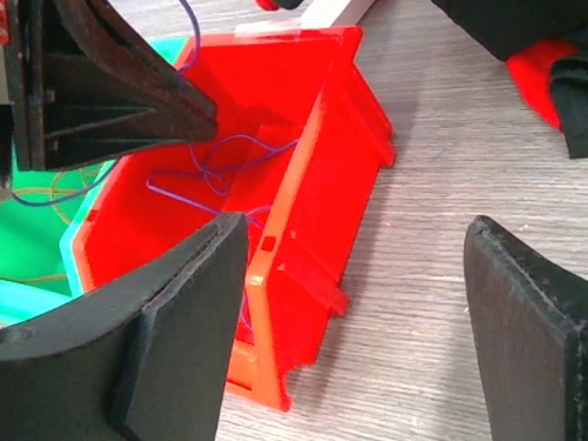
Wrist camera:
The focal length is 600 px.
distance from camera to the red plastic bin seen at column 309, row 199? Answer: 26.9cm
